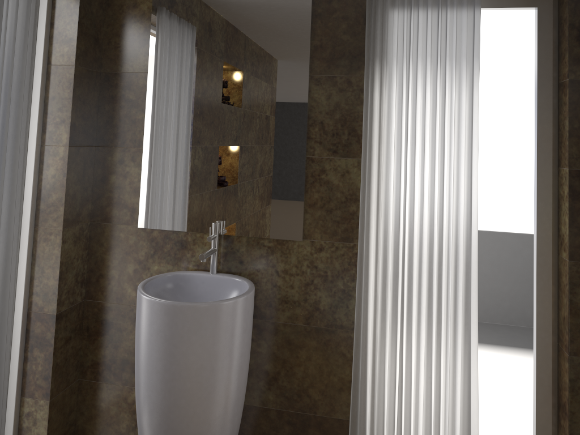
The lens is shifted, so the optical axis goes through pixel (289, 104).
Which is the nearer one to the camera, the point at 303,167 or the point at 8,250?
the point at 8,250

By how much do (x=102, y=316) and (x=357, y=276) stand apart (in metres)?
1.20

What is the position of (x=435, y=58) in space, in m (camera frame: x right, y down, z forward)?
(0.60, -0.19, 2.03)

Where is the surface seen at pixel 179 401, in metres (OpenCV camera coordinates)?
(-0.39, 1.04, 1.72)

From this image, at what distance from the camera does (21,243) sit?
211 cm

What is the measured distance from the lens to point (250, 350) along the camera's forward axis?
2115mm

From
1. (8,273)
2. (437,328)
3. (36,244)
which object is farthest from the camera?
(36,244)

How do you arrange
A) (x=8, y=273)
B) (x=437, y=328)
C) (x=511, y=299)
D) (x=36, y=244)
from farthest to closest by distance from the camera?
(x=511, y=299) > (x=36, y=244) > (x=437, y=328) > (x=8, y=273)

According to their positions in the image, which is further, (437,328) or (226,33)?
(226,33)

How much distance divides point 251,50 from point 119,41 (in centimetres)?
67

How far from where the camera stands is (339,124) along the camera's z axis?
2.12m

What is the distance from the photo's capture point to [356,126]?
82.9 inches

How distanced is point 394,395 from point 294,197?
87 cm

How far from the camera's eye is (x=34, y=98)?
216 centimetres

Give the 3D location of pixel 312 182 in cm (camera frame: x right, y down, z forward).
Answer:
(10, 34, 212)

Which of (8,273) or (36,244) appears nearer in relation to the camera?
(8,273)

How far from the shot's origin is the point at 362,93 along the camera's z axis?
2.11 metres

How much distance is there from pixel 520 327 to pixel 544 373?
8.50 ft

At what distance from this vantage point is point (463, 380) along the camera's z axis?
6.22 feet

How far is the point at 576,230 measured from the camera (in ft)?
6.27

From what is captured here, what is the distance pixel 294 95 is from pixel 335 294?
864 millimetres

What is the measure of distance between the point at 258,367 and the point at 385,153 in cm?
107

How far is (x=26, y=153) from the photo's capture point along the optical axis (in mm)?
2156
